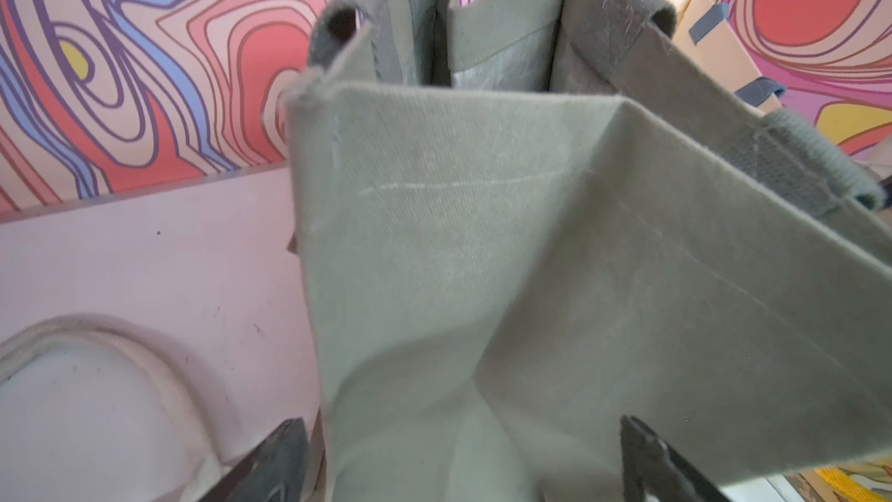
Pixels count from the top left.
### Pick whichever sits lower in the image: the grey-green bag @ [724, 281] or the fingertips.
the fingertips

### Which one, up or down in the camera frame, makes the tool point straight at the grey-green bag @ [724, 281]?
up

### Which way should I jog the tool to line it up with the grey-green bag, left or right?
right

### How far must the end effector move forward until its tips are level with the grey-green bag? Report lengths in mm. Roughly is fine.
~28 millimetres

